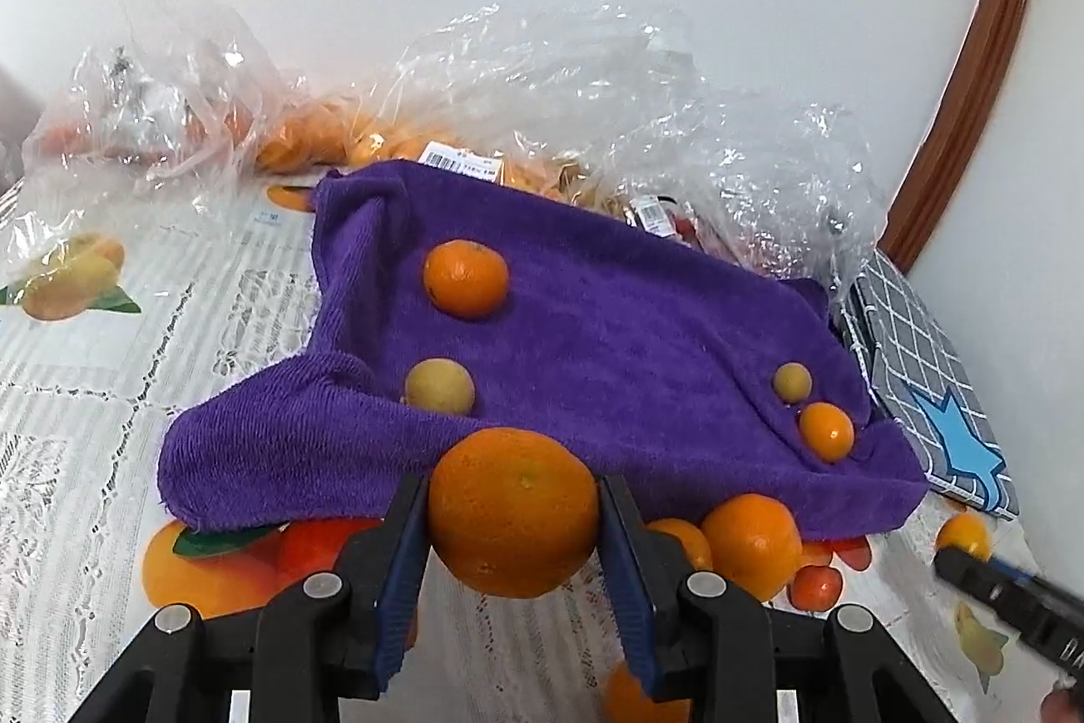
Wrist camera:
- the purple towel at (604, 347) depth (from camera): 27.1cm
- closest to lens, the small orange at (464, 277) or the large orange at (512, 513): The large orange
- the yellowish round fruit at (439, 385) depth from viewpoint: 18.1cm
